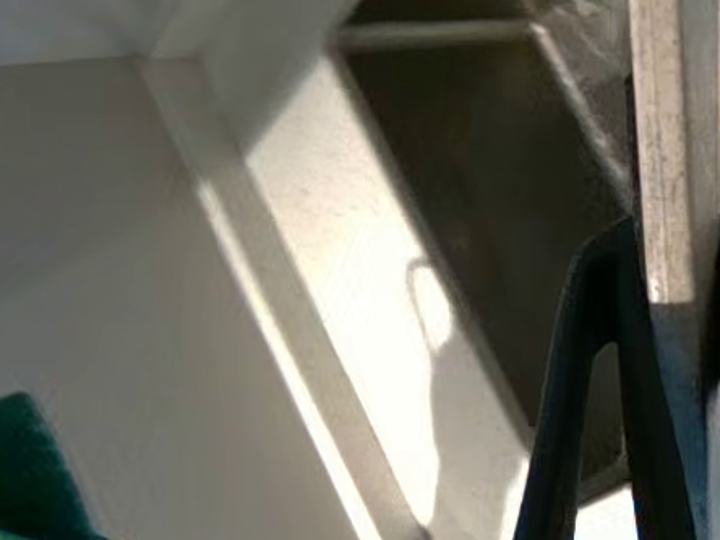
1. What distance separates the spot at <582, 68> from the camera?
about 0.906m
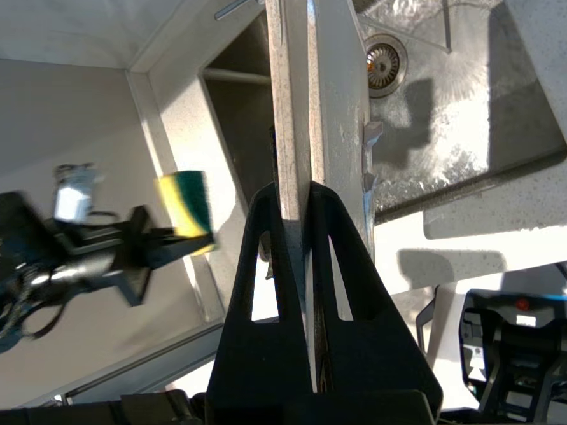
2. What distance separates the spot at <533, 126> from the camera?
about 0.628m
